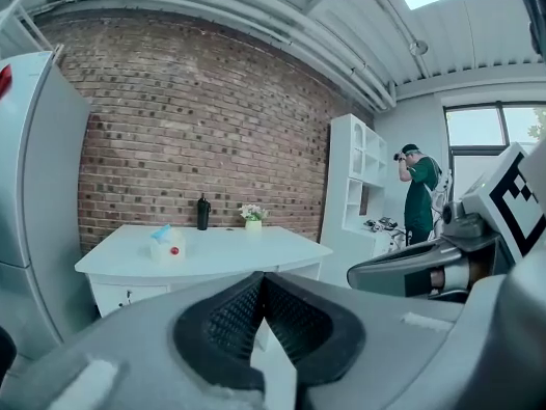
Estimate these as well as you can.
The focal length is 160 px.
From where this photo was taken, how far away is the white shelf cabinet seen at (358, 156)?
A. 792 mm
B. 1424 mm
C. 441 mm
B. 1424 mm
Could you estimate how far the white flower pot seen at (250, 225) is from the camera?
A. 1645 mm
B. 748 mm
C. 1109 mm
C. 1109 mm
